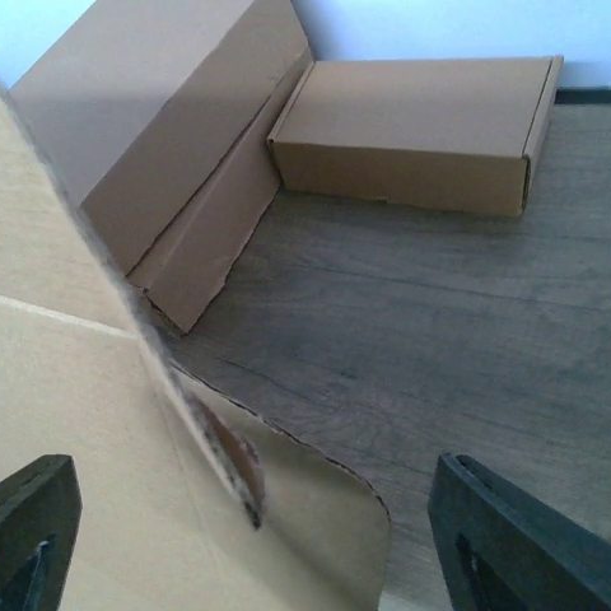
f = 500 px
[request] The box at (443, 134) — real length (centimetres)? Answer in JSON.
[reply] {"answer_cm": 18.4}
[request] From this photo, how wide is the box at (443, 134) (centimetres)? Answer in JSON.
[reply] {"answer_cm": 10.8}
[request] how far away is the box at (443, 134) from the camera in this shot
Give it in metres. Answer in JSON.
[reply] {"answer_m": 0.325}
